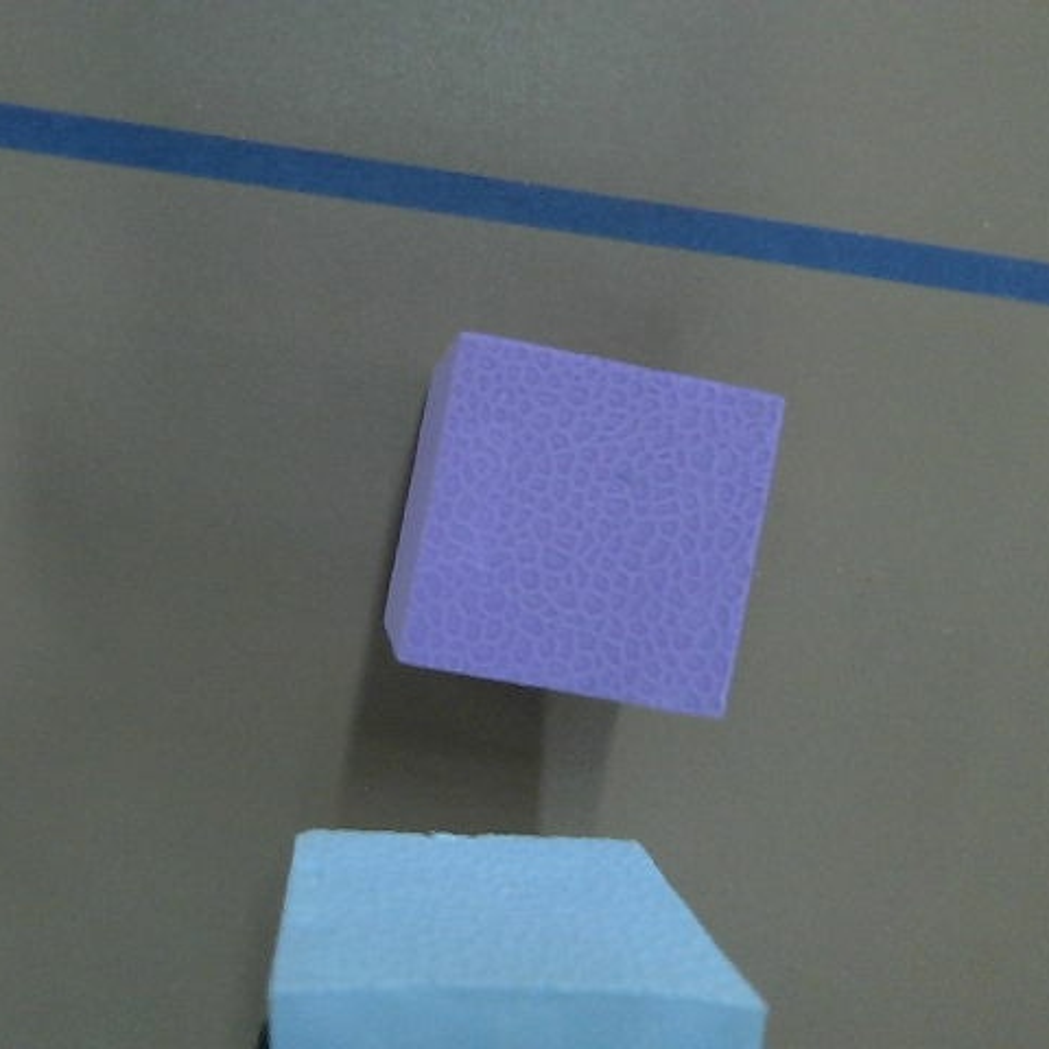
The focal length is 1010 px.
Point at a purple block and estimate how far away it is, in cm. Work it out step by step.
Location: (586, 503)
Opposite edges: (549, 687), (615, 361)
Span in pixels = sqrt((615 - 549)**2 + (687 - 361)**2) = 333 px
Physical span ~ 5.9 cm
Distance from the camera = focal length * physical span / span in pixels = 1010 * 5.9 / 333 = 17.9 cm
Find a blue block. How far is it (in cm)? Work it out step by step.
Location: (422, 940)
Opposite edges: (280, 939), (709, 939)
Span in pixels = 709 - 280 = 429 px
Physical span ~ 5.6 cm
Distance from the camera = focal length * physical span / span in pixels = 1010 * 5.6 / 429 = 13.2 cm
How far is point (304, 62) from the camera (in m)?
0.232
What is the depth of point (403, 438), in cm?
23.7
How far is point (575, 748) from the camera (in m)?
0.243
